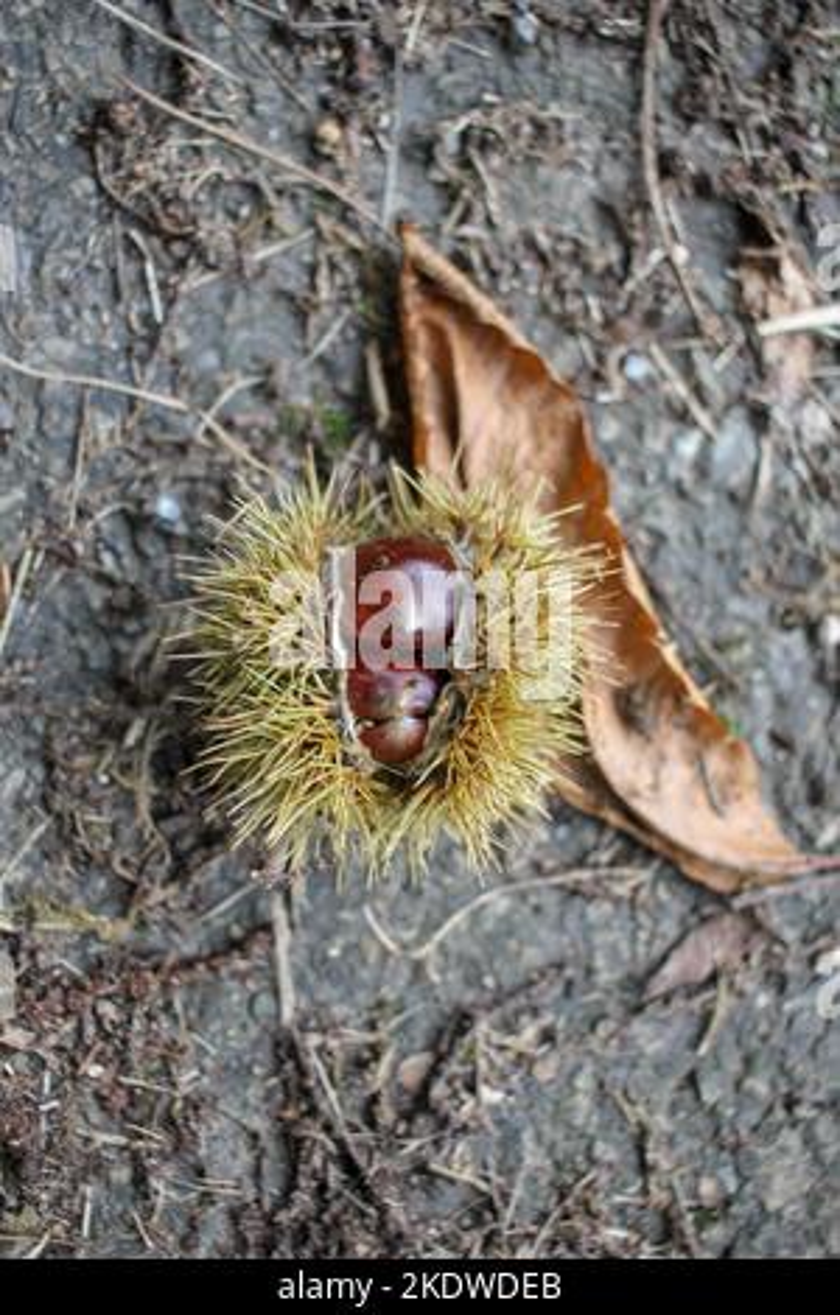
- Set the gripper width for the twig at 491,899: how wide is it (centimeters)?
= 0.2
- I need the length of the twig at 491,899. (in centimeters)
= 5.2
- how far between the twig at 491,899 and the dry brown leaf at 704,952
(in centimeters)
= 4.4
- Who is nearer to the camera, the spiky green husk or the dry brown leaf at 704,952?
= spiky green husk
- Looking at the picture, what's the actual width of the spiky green husk (centimeters)?
= 6.7
- The brown chestnut nut at 404,602: how wide (centimeters)?
= 2.2
